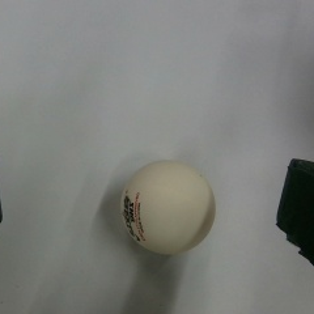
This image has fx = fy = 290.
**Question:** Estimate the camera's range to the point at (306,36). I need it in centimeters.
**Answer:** I'd say 21.1cm.

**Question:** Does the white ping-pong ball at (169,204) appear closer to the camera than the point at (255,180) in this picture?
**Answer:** yes

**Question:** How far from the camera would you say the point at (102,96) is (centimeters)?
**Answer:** Close to 16.2cm.

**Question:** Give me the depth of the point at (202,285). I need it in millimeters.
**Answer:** I'd say 136mm.

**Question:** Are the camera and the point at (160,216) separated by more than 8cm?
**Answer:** yes

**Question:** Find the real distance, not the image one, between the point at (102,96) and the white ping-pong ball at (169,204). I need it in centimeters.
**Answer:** Roughly 8.4cm.

